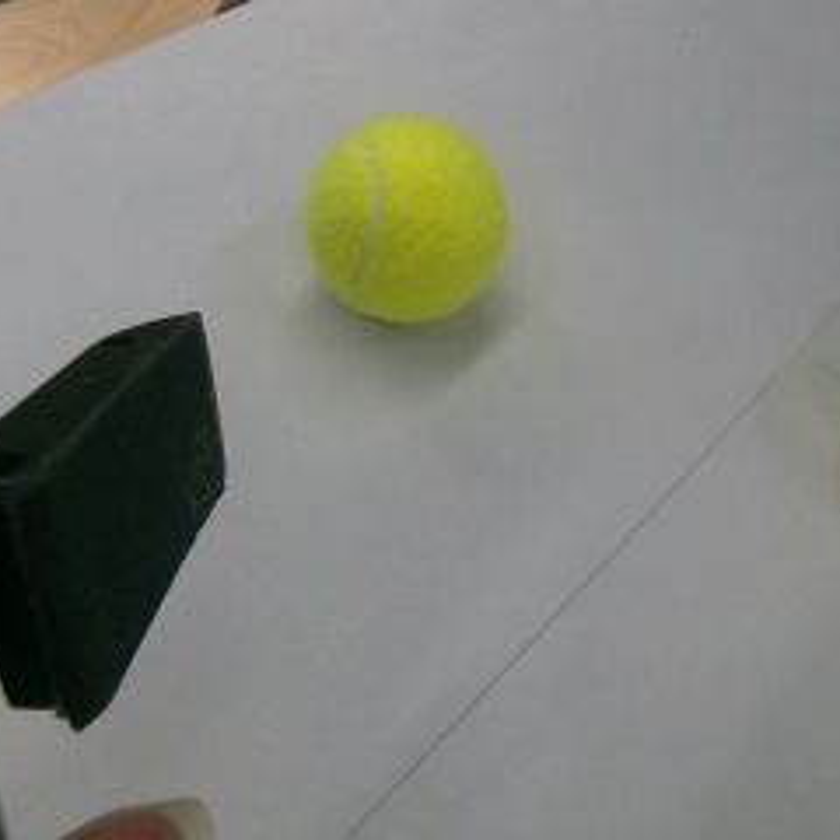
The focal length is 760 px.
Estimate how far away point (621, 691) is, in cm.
21.2
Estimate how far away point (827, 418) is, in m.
0.269
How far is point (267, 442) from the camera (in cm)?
24.0
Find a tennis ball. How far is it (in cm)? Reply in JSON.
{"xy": [404, 208], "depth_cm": 22.2}
